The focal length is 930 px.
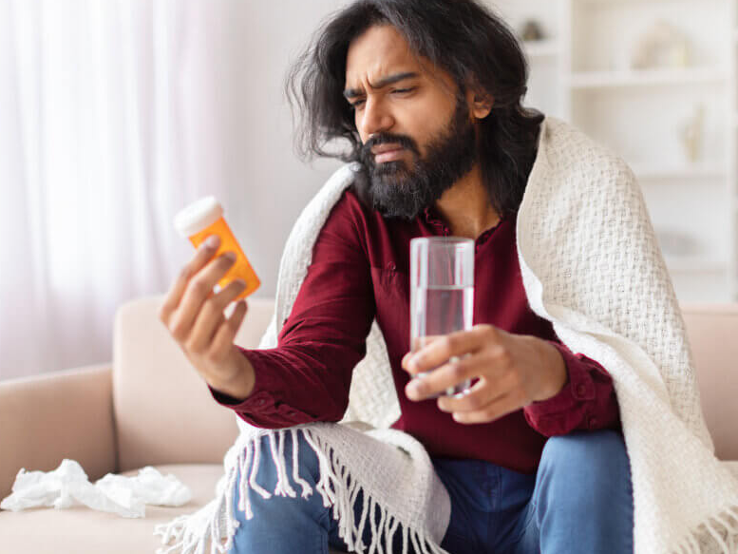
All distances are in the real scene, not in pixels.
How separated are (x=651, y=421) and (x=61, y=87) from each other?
1.82 metres

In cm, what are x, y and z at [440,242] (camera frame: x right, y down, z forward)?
(7, -3, 89)

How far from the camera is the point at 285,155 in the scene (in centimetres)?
322

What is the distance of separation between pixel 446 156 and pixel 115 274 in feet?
4.63

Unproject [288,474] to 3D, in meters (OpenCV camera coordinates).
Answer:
(-0.10, 0.24, 1.14)

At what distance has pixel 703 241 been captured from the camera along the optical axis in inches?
148

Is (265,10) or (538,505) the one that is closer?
(538,505)

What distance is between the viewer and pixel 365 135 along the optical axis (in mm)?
1424

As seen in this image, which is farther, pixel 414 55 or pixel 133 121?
pixel 133 121

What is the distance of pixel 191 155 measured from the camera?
2.91m

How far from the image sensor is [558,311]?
128 cm

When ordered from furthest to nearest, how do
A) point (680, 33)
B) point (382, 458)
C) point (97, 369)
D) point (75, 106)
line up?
1. point (680, 33)
2. point (75, 106)
3. point (97, 369)
4. point (382, 458)

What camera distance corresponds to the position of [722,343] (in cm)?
156

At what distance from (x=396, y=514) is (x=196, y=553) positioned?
10.6 inches

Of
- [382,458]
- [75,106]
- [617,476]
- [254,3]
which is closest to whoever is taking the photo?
[617,476]

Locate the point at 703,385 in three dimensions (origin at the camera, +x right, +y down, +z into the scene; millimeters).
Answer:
(565, 183, 1560)

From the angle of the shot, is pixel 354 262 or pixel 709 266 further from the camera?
pixel 709 266

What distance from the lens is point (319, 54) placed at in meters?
1.55

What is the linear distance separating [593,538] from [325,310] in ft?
1.76

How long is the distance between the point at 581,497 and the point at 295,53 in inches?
96.5

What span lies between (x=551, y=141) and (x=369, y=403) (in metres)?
0.51

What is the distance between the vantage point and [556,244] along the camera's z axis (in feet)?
4.38

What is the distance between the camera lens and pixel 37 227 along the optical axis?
2336mm
